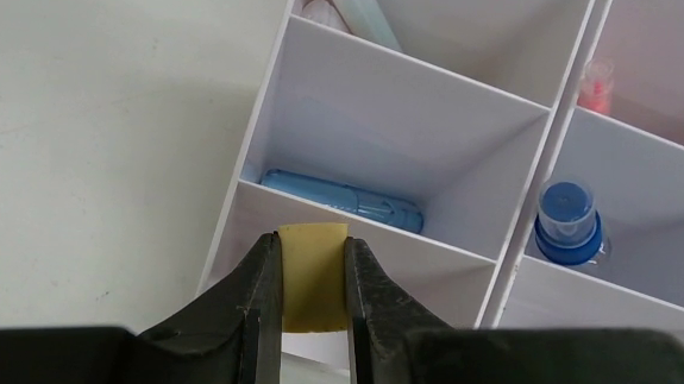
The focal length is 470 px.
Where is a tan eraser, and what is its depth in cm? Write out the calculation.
Pixel: (314, 282)
Edge pixels: (312, 224), (312, 332)
Apparent size = 332 - 224 = 108 px
Real size ~ 3.2 cm
Depth = focal length * real size / apparent size = 470 * 3.2 / 108 = 13.9 cm
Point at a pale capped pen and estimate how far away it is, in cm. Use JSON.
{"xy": [358, 1], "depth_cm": 17.2}
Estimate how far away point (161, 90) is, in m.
0.250
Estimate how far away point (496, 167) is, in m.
0.178
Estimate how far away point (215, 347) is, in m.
0.065
